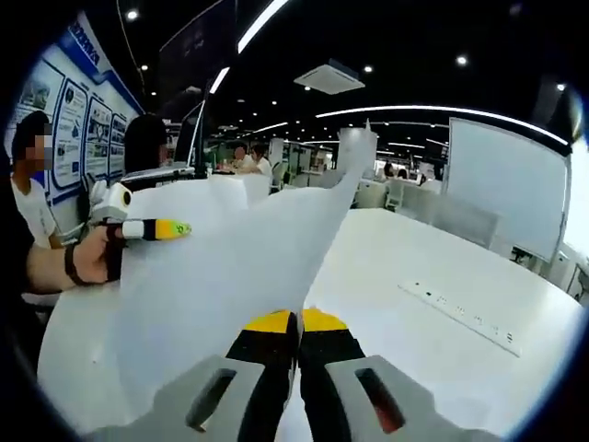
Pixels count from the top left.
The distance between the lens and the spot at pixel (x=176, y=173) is 52.9 centimeters.
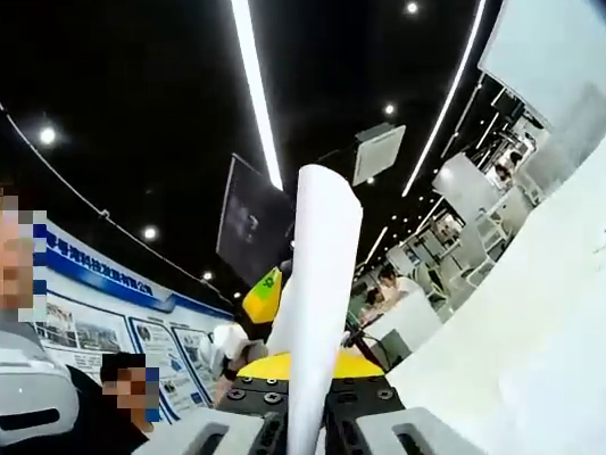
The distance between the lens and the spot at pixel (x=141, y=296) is 229.0 centimeters.
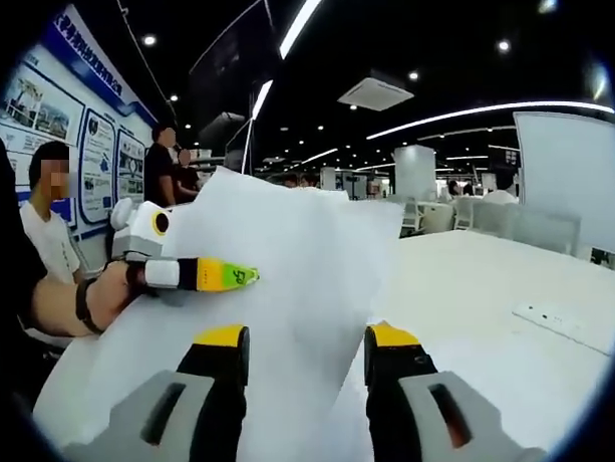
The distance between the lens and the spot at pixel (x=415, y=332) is 19.7 centimeters.
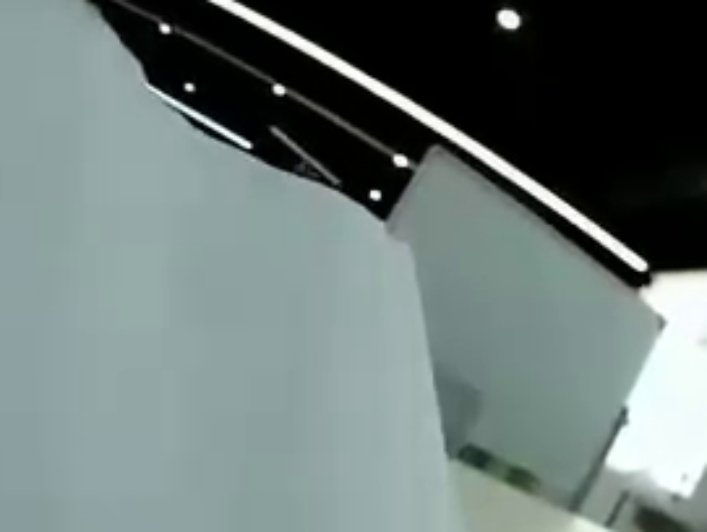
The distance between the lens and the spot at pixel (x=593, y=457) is 143.3 centimeters.
